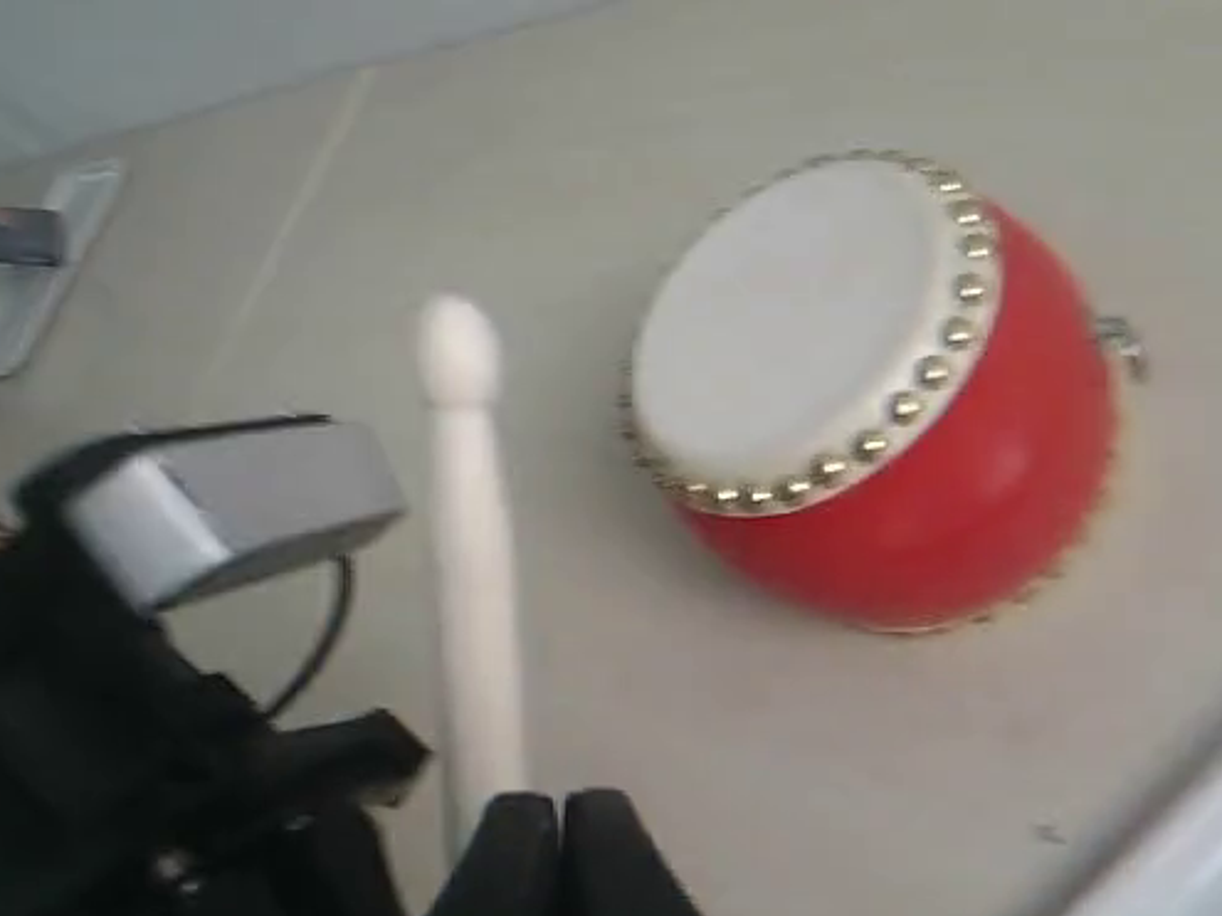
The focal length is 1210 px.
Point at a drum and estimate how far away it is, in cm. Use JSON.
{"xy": [867, 401], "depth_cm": 31.1}
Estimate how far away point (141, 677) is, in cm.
25.8
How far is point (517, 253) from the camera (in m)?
0.658
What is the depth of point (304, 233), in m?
0.856
